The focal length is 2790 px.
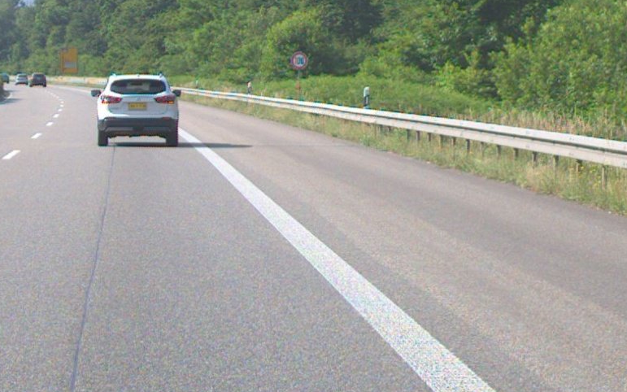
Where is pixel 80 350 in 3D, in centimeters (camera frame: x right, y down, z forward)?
(-131, 86, 1568)

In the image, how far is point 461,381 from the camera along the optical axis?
14380 millimetres

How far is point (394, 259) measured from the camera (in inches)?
947

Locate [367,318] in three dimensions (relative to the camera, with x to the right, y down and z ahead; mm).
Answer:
(347, 782, 17956)

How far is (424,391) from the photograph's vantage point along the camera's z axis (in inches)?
546

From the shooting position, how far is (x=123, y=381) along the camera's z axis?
46.5 feet

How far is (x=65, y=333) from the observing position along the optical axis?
55.2 ft

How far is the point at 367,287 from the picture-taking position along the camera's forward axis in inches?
816

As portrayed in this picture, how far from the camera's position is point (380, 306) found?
19064 mm

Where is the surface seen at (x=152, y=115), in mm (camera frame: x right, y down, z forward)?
(-3457, -1725, 59756)

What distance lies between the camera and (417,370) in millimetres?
14925

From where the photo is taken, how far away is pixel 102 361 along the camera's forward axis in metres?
15.2
